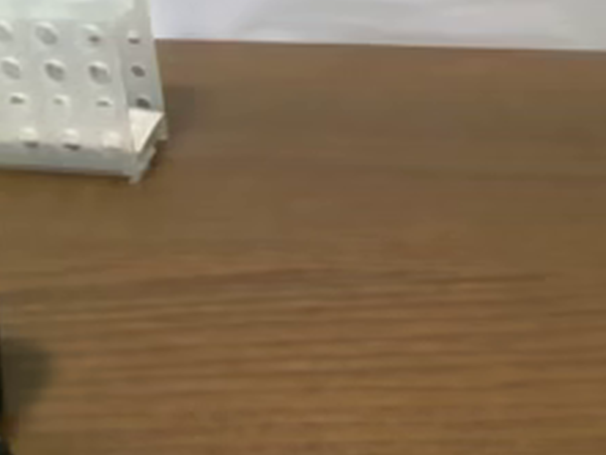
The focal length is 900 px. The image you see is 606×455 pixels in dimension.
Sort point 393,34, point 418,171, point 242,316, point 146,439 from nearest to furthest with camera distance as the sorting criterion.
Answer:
point 146,439
point 242,316
point 418,171
point 393,34

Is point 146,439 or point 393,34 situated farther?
point 393,34

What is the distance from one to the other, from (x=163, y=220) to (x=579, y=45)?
32.3 centimetres

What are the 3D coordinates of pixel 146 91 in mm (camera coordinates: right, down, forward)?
(-81, -73, 503)

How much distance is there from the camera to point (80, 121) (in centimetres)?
47.9

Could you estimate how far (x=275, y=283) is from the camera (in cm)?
41.0

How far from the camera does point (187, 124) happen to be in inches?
21.30

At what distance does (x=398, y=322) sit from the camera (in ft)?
1.25

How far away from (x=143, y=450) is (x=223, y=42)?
1.210ft

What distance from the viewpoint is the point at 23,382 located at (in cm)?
36.8

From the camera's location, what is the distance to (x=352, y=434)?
0.33m

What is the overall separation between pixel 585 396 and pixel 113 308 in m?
0.20

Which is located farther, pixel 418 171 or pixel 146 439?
pixel 418 171

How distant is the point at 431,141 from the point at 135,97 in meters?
0.16

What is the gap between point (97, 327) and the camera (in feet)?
1.29

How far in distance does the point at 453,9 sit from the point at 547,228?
23.1cm

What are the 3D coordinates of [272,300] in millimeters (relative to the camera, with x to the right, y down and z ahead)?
(-11, 32, 401)

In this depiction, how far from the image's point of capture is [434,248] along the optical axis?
1.390 ft

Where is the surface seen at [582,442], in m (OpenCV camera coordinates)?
(0.102, 0.079, 0.317)

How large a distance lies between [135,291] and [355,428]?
0.422ft

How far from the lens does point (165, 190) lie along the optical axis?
0.48 metres

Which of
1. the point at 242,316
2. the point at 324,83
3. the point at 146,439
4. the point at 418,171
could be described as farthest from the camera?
the point at 324,83
